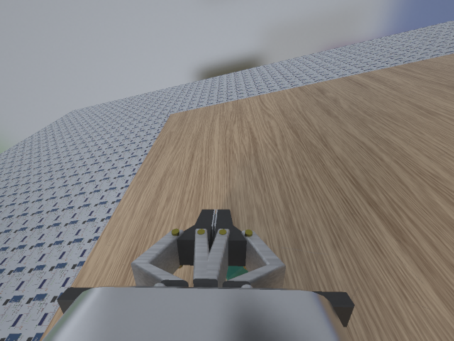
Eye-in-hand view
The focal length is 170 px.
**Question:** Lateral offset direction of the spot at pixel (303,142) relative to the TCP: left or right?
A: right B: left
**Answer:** A: right

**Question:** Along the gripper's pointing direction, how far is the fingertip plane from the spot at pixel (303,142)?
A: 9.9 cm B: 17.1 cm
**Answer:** B: 17.1 cm

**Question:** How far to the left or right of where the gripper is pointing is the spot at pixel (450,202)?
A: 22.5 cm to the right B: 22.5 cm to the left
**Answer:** A: 22.5 cm to the right

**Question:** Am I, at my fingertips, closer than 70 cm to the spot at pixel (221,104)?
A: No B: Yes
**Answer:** B: Yes

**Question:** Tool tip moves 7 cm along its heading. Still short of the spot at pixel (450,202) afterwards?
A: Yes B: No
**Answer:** B: No

